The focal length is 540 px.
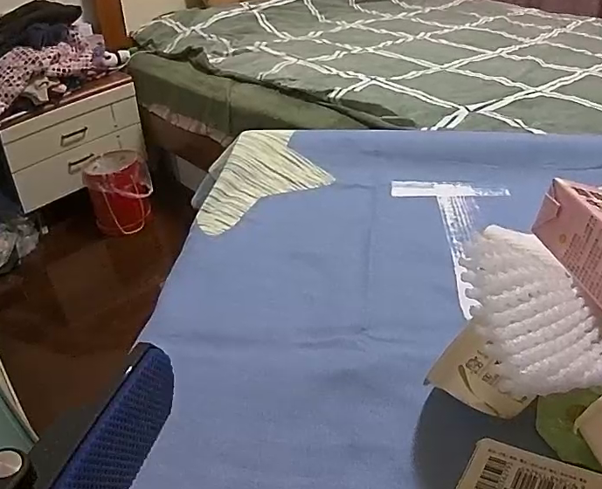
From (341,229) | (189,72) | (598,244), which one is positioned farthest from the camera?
(189,72)

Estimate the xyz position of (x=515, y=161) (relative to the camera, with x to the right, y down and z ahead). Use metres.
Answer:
(0.234, -0.090, 0.552)

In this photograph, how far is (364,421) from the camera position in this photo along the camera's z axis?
1.032ft

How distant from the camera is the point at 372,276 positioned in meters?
0.432

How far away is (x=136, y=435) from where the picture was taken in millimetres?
98

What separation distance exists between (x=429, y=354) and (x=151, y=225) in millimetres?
1839

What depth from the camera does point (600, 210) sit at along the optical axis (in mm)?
272

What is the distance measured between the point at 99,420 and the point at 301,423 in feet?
0.810

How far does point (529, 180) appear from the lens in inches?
20.89

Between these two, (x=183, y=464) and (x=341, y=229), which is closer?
(x=183, y=464)

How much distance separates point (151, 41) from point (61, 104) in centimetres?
51.6

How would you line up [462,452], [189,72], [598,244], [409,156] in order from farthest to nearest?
[189,72]
[409,156]
[462,452]
[598,244]

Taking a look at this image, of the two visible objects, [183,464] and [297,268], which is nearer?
[183,464]

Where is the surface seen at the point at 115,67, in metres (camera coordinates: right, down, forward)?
(-0.805, -0.725, 2.104)

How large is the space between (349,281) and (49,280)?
1.705m

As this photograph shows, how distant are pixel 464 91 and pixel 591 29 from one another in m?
1.179

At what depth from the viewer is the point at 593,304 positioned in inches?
9.92

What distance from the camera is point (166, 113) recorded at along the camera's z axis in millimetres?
1972

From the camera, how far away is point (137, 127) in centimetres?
210.5

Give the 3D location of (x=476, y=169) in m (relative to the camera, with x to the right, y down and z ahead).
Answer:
(0.188, -0.080, 0.553)

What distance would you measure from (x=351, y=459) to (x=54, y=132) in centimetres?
194.1

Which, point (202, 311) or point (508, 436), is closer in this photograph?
point (508, 436)

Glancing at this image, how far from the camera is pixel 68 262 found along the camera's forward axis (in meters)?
1.910
